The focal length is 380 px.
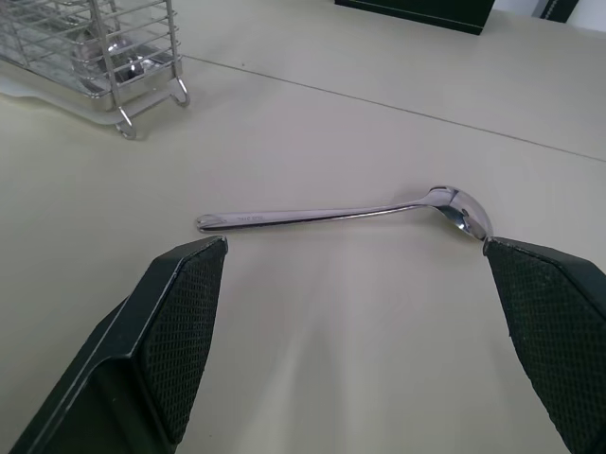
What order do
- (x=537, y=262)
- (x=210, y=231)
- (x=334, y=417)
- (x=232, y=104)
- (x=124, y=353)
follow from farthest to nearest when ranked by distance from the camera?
(x=232, y=104) > (x=210, y=231) > (x=334, y=417) > (x=537, y=262) > (x=124, y=353)

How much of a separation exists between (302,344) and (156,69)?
216 mm

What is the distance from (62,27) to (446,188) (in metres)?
0.255

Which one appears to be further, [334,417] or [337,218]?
[337,218]

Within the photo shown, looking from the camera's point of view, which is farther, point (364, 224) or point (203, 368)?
point (364, 224)

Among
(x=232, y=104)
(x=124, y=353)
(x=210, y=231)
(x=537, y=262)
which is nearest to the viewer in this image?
(x=124, y=353)

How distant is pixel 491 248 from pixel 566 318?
0.103ft

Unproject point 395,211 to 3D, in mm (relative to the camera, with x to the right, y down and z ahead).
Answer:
(53, -9, 206)

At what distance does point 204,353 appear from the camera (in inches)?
3.29

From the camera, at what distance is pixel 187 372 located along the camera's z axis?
0.237 feet

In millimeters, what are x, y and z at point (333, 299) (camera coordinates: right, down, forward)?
(16, 33, 168)

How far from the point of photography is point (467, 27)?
49.8cm

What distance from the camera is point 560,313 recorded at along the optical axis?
0.232 feet

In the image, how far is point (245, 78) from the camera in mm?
318

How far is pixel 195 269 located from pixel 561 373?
74 millimetres

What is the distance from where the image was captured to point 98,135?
0.785ft

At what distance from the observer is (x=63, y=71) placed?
0.238m

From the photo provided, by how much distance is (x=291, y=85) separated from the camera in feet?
1.040

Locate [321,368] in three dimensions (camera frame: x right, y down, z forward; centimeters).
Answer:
(0.9, 5.6, 14.7)

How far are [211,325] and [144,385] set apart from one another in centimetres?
3.1

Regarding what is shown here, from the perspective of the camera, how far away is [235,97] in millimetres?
293

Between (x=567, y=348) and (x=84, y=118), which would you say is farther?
(x=84, y=118)

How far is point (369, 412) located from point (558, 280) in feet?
0.295
